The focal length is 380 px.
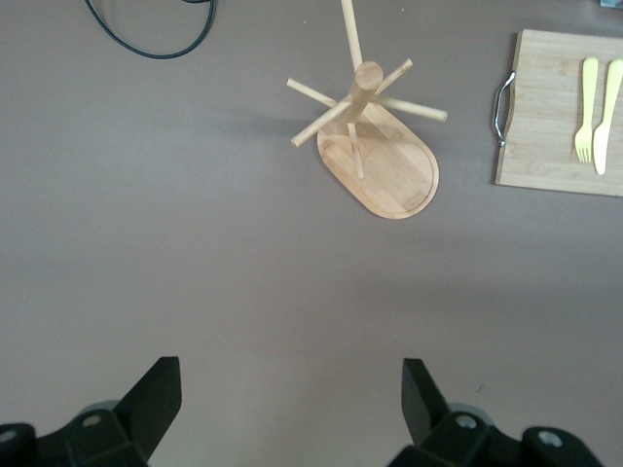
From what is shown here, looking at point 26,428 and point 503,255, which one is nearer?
point 26,428

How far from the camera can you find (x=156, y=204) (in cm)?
63.1

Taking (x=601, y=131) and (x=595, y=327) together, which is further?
(x=595, y=327)

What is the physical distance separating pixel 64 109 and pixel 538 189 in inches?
31.27

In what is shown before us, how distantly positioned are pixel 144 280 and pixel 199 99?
31.9 cm

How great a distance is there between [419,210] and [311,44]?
320mm

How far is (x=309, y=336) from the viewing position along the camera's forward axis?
2.165 ft

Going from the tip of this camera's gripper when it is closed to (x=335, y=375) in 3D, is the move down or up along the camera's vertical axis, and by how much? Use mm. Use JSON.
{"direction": "down", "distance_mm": 182}

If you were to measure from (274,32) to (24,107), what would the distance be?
42.5cm

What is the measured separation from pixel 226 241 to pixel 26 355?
0.414 metres

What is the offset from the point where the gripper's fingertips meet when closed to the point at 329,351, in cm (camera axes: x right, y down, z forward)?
(3.7, 13.8, 49.9)

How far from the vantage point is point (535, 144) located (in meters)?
0.603

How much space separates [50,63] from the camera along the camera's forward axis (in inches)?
23.75

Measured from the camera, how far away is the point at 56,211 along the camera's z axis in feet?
2.074

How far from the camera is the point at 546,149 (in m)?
0.604

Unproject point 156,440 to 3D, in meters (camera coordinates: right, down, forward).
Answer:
(-0.054, 0.070, 0.129)

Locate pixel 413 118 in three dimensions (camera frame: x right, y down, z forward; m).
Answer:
(0.161, -0.195, 0.614)

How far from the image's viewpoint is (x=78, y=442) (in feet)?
0.324

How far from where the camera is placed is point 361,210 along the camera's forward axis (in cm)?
63.3

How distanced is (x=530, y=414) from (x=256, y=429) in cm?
49.7

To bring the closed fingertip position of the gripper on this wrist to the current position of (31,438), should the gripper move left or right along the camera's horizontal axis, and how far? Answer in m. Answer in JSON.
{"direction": "left", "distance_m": 0.068}

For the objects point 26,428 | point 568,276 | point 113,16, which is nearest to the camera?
point 26,428

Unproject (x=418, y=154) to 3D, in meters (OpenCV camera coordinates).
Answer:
(0.168, -0.136, 0.613)

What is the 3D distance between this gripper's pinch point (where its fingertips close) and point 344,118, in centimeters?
38.6

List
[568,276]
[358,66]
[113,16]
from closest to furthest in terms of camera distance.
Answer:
[358,66], [113,16], [568,276]

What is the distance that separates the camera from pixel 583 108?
593mm
